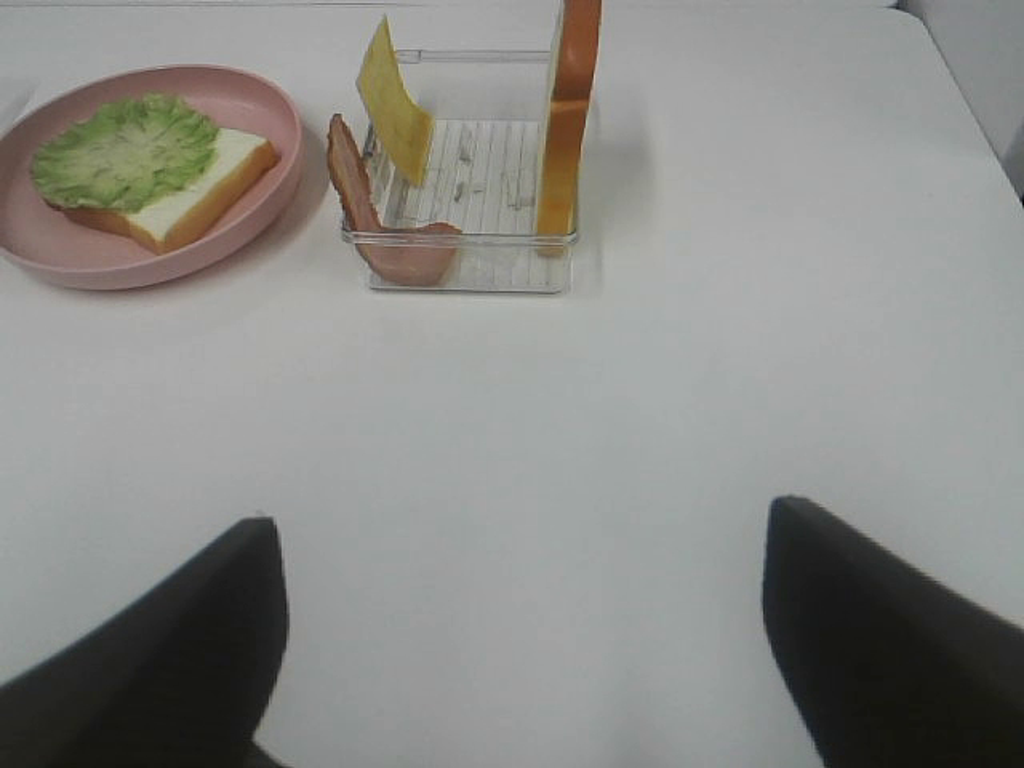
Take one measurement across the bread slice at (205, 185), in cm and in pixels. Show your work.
Actual span ≈ 11.2 cm
Edge pixels: (112, 232), (274, 151)
Span in the image = √((274 − 112)² + (232 − 151)²) = 181 px
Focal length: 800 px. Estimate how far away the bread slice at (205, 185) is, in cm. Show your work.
Depth = focal length × actual span ÷ span in the image = 800 × 11.2 ÷ 181 = 49.5 cm
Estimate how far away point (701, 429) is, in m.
0.406
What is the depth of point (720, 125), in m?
0.567
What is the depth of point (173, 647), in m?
0.085
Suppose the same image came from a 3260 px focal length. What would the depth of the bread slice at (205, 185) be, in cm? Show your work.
Depth = focal length × actual span ÷ span in the image = 3260 × 11.2 ÷ 181 = 201.7 cm
